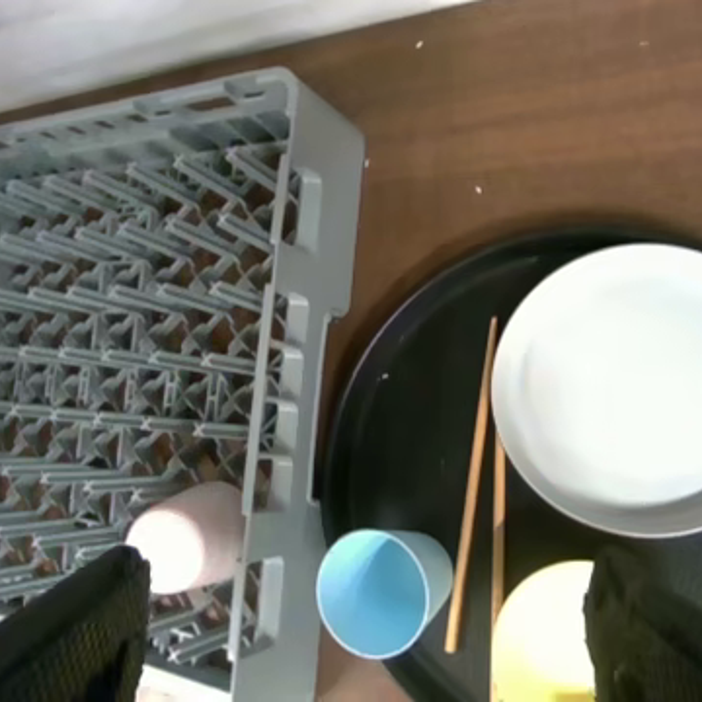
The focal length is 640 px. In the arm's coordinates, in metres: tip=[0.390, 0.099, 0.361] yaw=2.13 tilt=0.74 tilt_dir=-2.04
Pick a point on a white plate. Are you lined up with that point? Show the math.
White plate: pixel (652, 387)
Spot straight below the gripper: (600, 495)
Error right in the image ≈ 0.037 m
Error up in the image ≈ 0.070 m
Image right, in the arm's axes = (cos(yaw), sin(yaw)) = (cos(2.13), sin(2.13)) = (-0.531, 0.848)
Image up, in the arm's axes = (-sin(yaw), cos(yaw)) = (-0.848, -0.531)
Move = error right × image right + error up × image up = 0.037 × (-0.531, 0.848) + 0.070 × (-0.848, -0.531) = (-0.079, -0.006) m
Target = tip + move = (0.390, 0.099) + (-0.079, -0.006) = (0.311, 0.093) m
Length of the move = √((-0.079)² + (-0.006)²) = 0.079 m
Lined up (within 0.02 m)? 0.079 ≥ 0.02, so no
